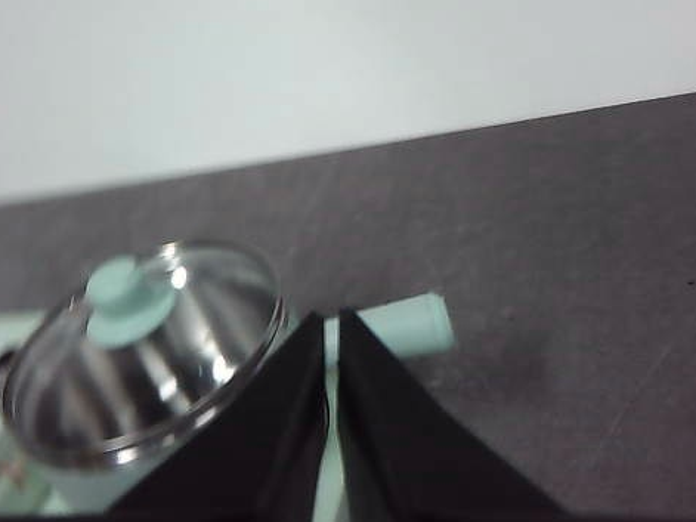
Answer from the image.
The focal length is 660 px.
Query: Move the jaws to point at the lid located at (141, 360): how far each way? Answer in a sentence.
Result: Slide 9.8 cm to the left and 14.5 cm down.
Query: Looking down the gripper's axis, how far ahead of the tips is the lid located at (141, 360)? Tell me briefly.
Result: 18.7 cm or so.
